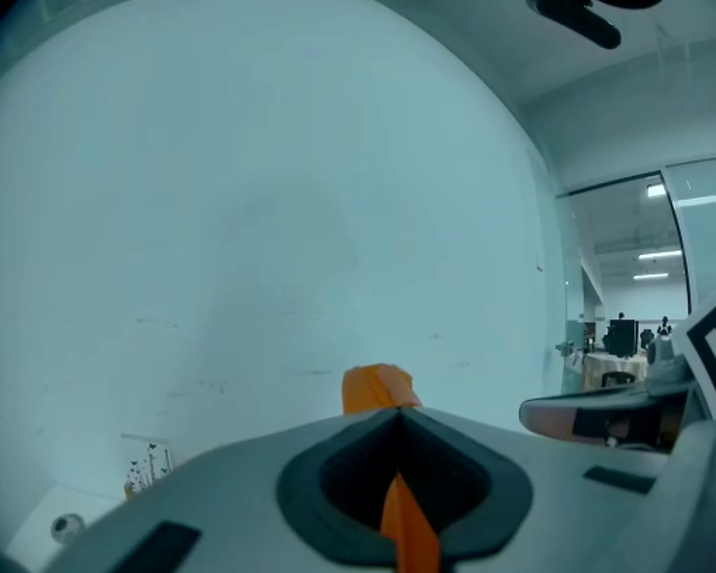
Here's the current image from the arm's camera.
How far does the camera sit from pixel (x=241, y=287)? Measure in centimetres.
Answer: approx. 30.5 centimetres
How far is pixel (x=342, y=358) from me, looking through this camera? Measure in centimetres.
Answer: approx. 35.8 centimetres
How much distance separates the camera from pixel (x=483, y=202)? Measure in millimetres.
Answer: approx. 611 millimetres
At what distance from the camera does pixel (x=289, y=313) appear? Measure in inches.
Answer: approx. 13.0 inches
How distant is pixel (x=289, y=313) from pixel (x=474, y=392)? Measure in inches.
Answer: approx. 21.0 inches
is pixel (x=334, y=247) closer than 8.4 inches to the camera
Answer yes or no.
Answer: no
